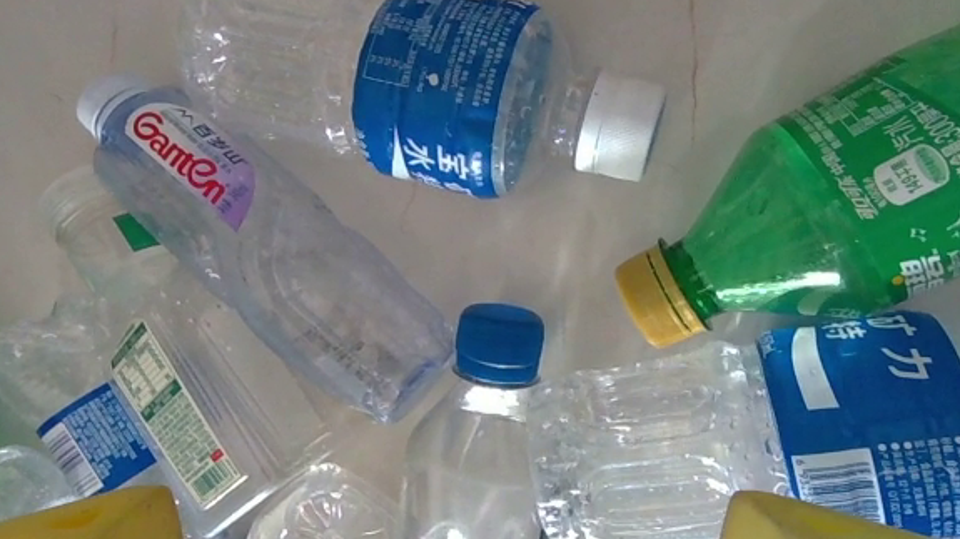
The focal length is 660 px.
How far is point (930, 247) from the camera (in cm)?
15.8
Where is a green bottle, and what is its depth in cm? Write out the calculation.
Pixel: (843, 212)
Edge pixels: (782, 119), (871, 310)
Span in pixels = sqrt((871 - 782)**2 + (310 - 119)**2) = 211 px
True span ~ 5.6 cm
Distance from the camera = focal length * true span / span in pixels = 660 * 5.6 / 211 = 17.5 cm
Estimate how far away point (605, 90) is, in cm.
19.2
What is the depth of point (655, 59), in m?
0.225
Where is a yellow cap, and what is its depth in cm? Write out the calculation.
Pixel: (655, 301)
Edge pixels: (633, 257), (680, 341)
Span in pixels = sqrt((680 - 633)**2 + (341 - 257)**2) = 96 px
True span ~ 3.0 cm
Distance from the camera = focal length * true span / span in pixels = 660 * 3.0 / 96 = 20.6 cm
